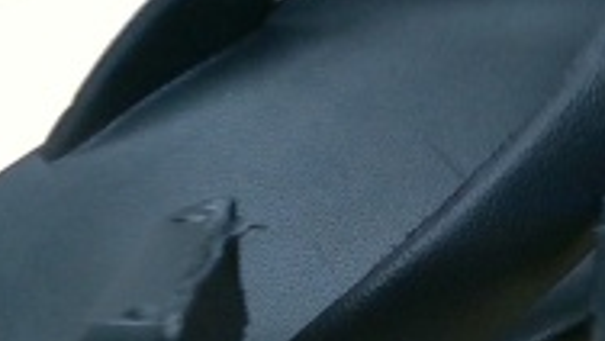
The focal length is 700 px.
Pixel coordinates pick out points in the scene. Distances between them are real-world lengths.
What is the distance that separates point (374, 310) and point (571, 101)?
1.50 inches

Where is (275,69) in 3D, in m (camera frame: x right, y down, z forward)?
(-0.006, -0.026, 0.182)

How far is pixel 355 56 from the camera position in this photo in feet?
0.58

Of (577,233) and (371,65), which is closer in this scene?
(577,233)

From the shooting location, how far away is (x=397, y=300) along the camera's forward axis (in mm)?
94

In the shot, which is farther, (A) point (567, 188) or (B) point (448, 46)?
(B) point (448, 46)

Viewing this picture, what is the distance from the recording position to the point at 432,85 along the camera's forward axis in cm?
16.6

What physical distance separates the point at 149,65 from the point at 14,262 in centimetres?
6.0

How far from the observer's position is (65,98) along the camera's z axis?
0.682ft

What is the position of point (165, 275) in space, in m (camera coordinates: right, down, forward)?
(-0.015, 0.012, 0.080)

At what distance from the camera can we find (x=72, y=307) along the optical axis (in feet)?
0.55

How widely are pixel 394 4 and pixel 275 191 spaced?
0.06 metres

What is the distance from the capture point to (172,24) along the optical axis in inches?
7.21

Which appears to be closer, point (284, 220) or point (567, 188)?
point (567, 188)

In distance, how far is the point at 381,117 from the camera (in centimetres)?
16.6

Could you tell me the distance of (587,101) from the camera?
90 mm

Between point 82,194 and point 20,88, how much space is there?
52 millimetres

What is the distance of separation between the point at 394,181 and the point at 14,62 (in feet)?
0.42

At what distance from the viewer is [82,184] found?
18.4 centimetres

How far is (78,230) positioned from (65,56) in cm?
6.3

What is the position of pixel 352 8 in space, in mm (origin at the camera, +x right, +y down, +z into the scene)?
(13, -41, 182)
